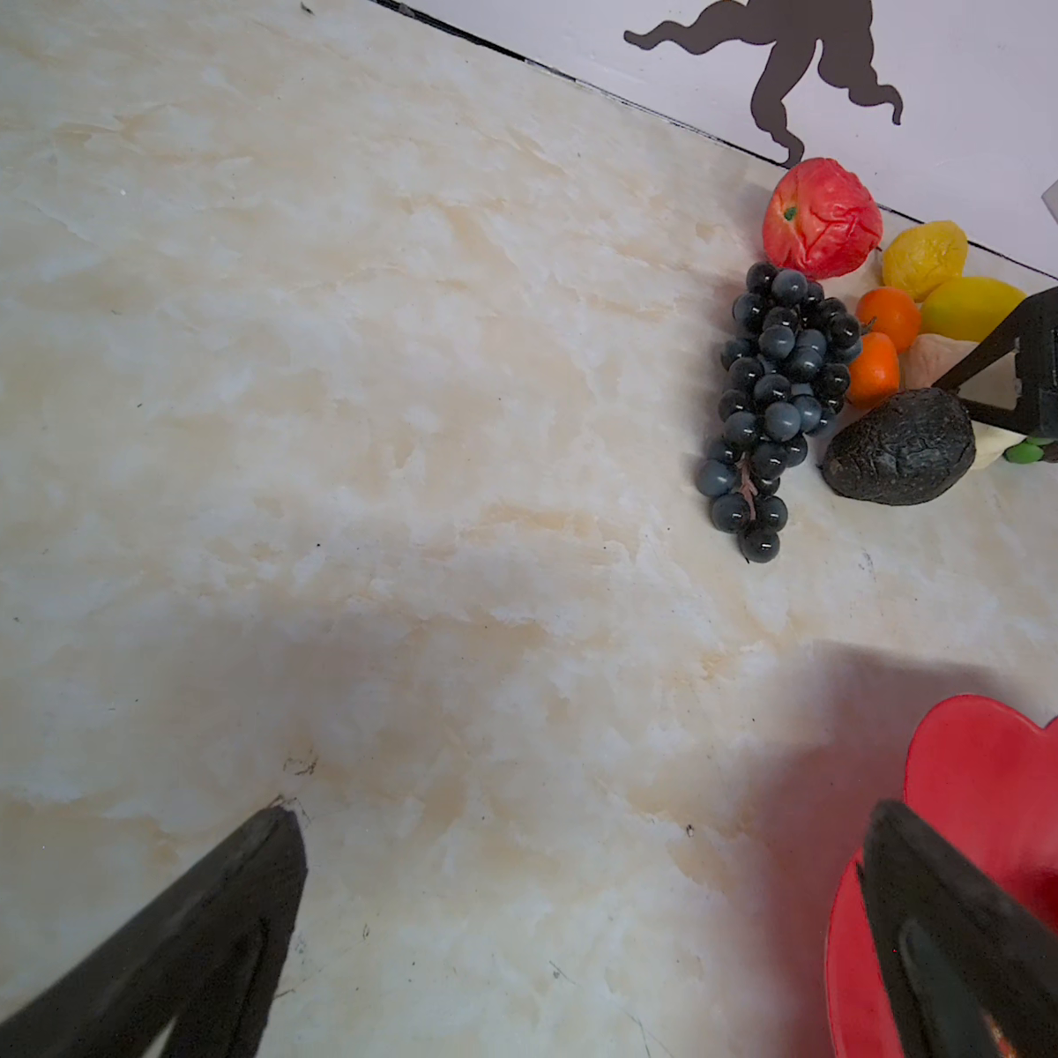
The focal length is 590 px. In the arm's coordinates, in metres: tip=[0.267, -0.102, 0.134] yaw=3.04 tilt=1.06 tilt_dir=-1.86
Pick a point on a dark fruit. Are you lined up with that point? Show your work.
Dark fruit: at (728, 509)
Spot straight below the gripper: (455, 875)
Offset right in the image ≈ 0.115 m
Offset up in the image ≈ 0.144 m
Image right, in the arm's axes = (cos(yaw), sin(yaw)) = (cos(3.04), sin(3.04)) = (-0.995, 0.101)
Image up, in the arm's axes = (-sin(yaw), cos(yaw)) = (-0.101, -0.995)
Move = offset right × image right + offset up × image up = 0.115 × (-0.995, 0.101) + 0.144 × (-0.101, -0.995) = (-0.129, -0.132) m
New position = tip + move = (0.267, -0.102) + (-0.129, -0.132) = (0.138, -0.234) m
Distance to move = √((-0.129)² + (-0.132)²) = 0.185 m
Lined up (within 0.02 m)? 0.185 ≥ 0.02, so no
